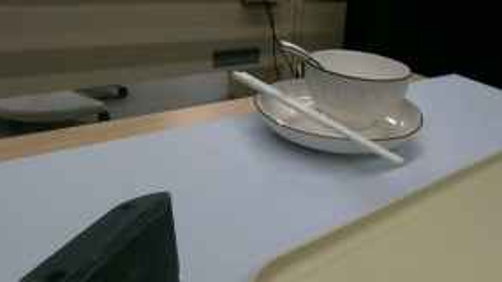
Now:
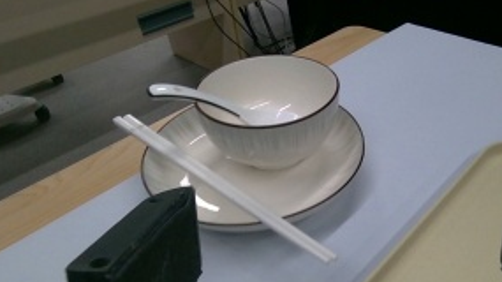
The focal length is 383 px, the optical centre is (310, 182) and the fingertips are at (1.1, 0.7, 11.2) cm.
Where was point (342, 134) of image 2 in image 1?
[403, 117]
